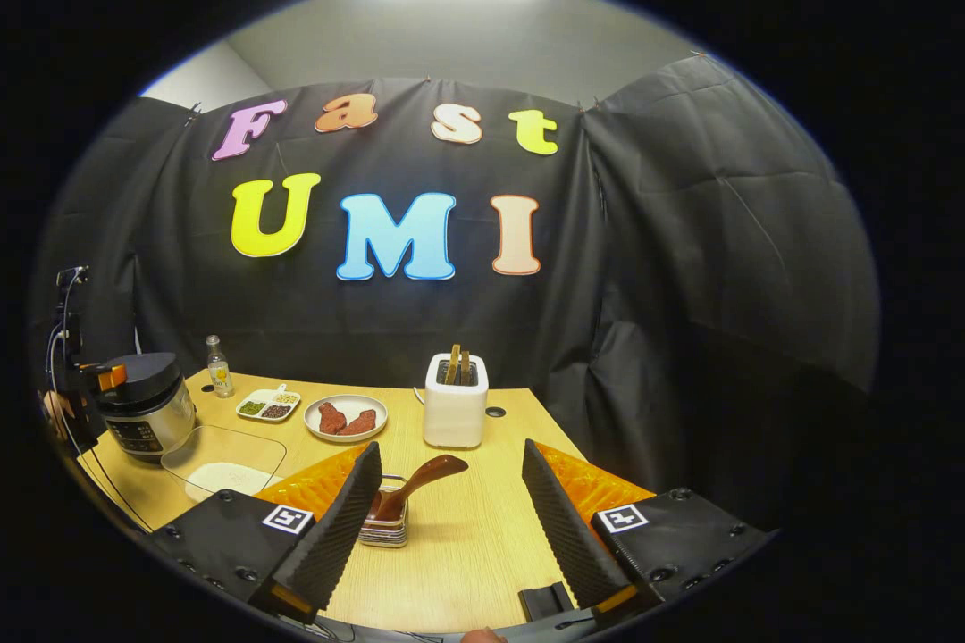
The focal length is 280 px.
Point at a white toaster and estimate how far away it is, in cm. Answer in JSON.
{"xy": [455, 412], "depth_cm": 50.3}
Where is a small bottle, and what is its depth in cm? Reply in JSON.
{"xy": [215, 366], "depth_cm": 57.8}
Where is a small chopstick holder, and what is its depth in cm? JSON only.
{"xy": [384, 529], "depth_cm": 23.5}
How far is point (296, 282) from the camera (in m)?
0.793
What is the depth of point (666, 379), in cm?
57.8
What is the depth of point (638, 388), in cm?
66.8
